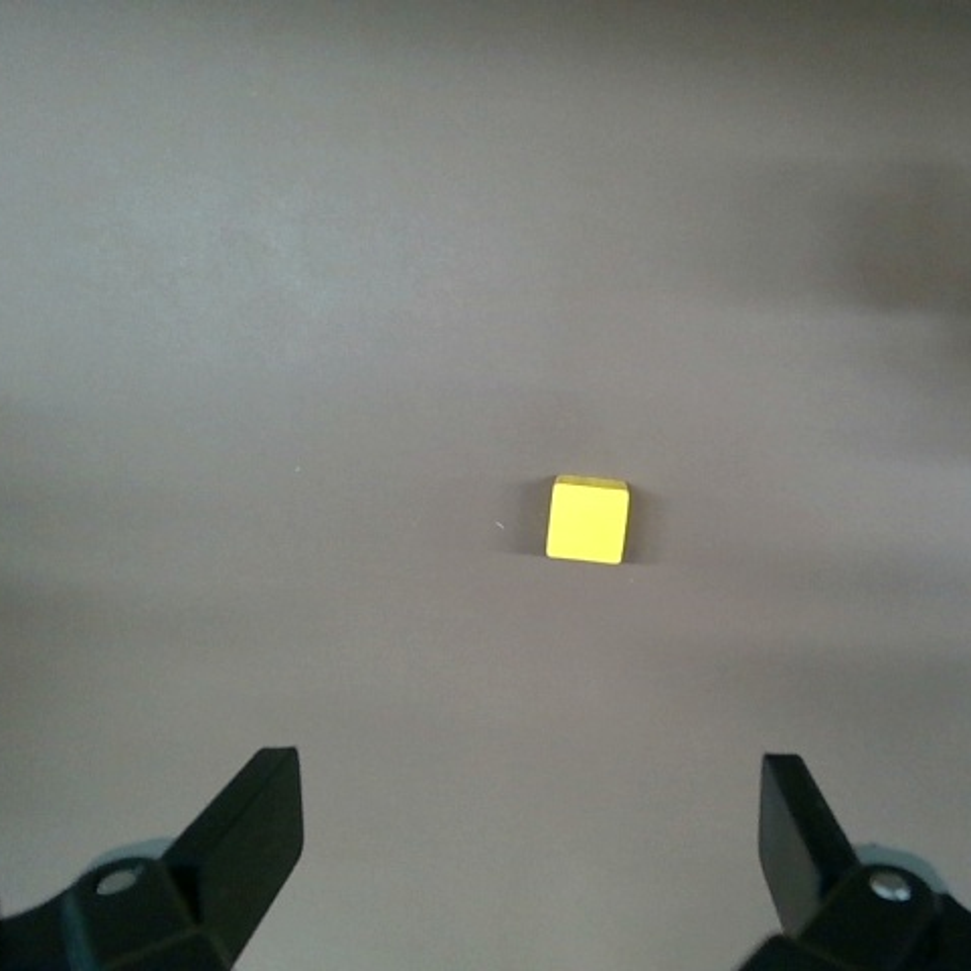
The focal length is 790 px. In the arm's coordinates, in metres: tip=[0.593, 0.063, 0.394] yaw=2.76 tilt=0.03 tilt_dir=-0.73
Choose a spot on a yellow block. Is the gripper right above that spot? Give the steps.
Yellow block: pixel (591, 506)
Where the gripper would land: (580, 523)
Error right in the image ≈ 0.007 m
Error up in the image ≈ 0.010 m
Image right, in the arm's axes = (cos(yaw), sin(yaw)) = (cos(2.76), sin(2.76)) = (-0.928, 0.372)
Image up, in the arm's axes = (-sin(yaw), cos(yaw)) = (-0.372, -0.928)
Move = error right × image right + error up × image up = 0.007 × (-0.928, 0.372) + 0.010 × (-0.372, -0.928) = (-0.010, -0.007) m
New position = tip + move = (0.593, 0.063) + (-0.010, -0.007) = (0.583, 0.056) m
Distance to move = √((-0.010)² + (-0.007)²) = 0.012 m
Lined up (within 0.02 m)? 0.012 < 0.02, so yes
